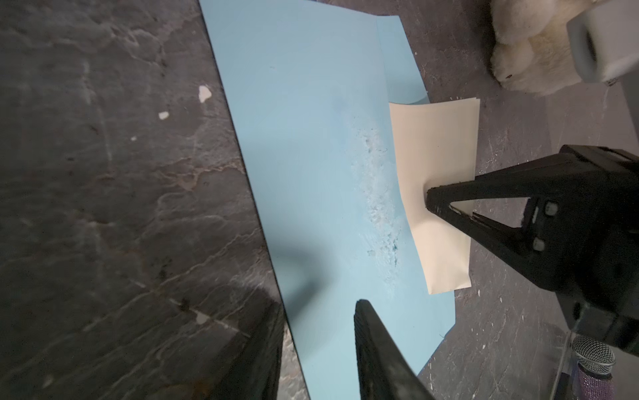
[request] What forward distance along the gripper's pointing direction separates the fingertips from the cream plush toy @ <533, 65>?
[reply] Approximately 0.219 meters.
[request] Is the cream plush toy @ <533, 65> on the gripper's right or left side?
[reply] Confirmed: right.
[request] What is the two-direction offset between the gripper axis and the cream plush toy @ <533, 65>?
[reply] It's 0.246 meters to the right and 0.091 meters up.
